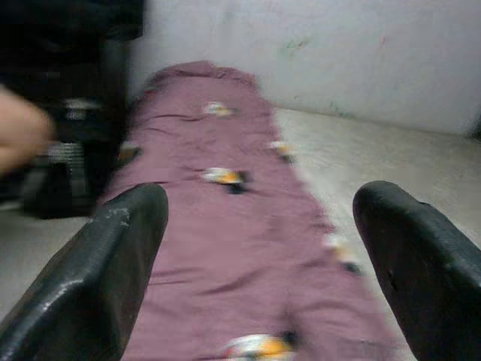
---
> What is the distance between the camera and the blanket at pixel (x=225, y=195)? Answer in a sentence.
I'd estimate 758 mm.
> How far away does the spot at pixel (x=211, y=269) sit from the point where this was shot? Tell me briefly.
Roughly 546 mm from the viewpoint.
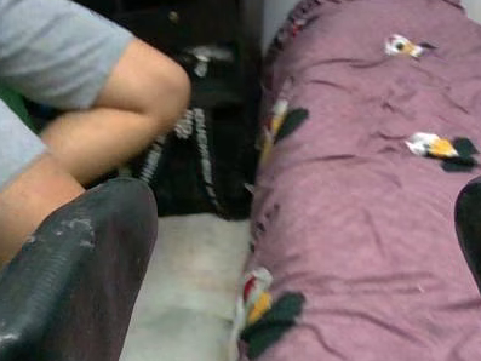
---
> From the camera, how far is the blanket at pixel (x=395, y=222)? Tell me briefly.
Looks like 673 mm.
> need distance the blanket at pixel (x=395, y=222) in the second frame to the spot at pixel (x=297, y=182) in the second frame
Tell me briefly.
Roughly 175 mm.
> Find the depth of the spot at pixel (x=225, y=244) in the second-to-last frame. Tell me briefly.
Somewhere near 612 mm.
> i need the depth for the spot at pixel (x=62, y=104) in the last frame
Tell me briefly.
Roughly 825 mm.
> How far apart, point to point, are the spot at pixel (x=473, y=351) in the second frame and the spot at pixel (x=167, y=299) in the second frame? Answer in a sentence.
It comes to 728 mm.
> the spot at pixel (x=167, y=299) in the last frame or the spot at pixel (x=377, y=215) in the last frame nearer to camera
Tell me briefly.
The spot at pixel (x=377, y=215) in the last frame.
